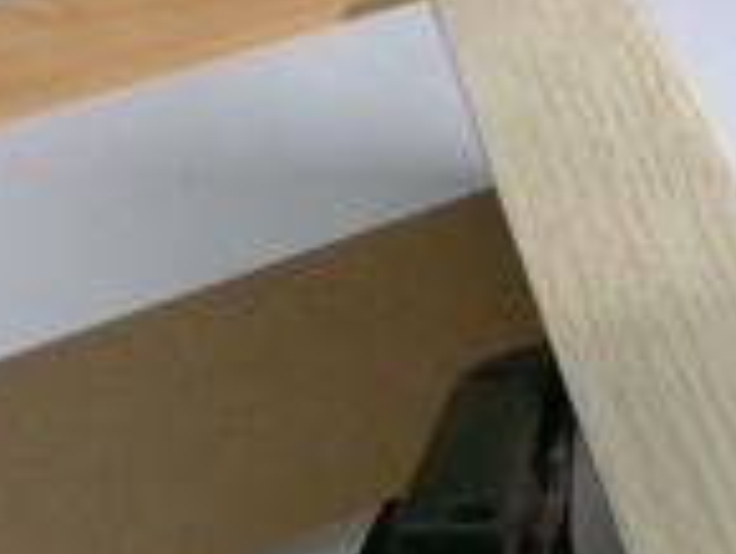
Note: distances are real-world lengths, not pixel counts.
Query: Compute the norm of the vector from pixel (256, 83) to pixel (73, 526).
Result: Close to 19 cm.
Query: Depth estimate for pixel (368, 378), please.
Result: Estimated at 26 cm.
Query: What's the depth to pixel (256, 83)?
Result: 41 cm or so.
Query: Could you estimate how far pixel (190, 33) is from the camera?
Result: 46 cm or so.
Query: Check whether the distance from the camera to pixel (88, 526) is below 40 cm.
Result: yes
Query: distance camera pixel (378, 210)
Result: It's about 36 cm away.
